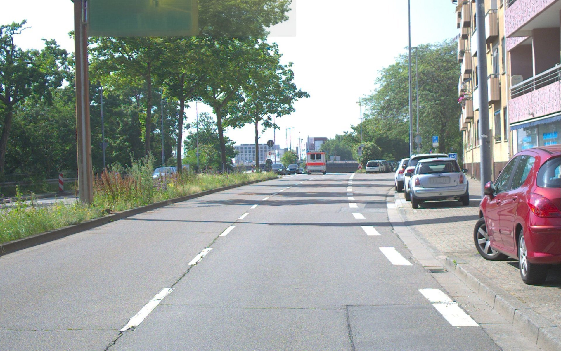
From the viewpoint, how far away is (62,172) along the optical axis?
7630 centimetres

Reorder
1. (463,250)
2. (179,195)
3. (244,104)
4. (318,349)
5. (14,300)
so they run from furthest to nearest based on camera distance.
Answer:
1. (244,104)
2. (179,195)
3. (463,250)
4. (14,300)
5. (318,349)

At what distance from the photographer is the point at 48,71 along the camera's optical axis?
2315 inches

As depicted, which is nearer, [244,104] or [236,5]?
[236,5]

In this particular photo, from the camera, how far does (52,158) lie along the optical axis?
229ft

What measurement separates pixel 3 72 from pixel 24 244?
141 feet

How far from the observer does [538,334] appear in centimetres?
844

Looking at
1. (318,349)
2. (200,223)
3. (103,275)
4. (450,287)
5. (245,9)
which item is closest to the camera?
(318,349)

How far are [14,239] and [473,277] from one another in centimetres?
922

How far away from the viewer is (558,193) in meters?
10.4

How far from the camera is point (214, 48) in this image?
47.1 metres

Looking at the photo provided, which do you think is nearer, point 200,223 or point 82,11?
point 200,223

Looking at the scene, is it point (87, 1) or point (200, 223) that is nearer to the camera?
point (200, 223)

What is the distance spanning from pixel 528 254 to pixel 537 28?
24.0 meters

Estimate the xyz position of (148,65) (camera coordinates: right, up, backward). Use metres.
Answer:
(-5.22, 4.25, -40.08)

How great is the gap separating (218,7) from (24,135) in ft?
148

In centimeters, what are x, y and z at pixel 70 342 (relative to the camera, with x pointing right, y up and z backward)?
(-181, -146, -869)

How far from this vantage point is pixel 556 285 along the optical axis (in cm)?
1110

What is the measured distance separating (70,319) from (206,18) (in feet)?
59.8

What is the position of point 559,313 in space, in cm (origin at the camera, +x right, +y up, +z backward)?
(258, -130, -922)

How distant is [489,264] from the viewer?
13.6 meters

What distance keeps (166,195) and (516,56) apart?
14.8 metres

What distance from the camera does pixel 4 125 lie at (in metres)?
64.0
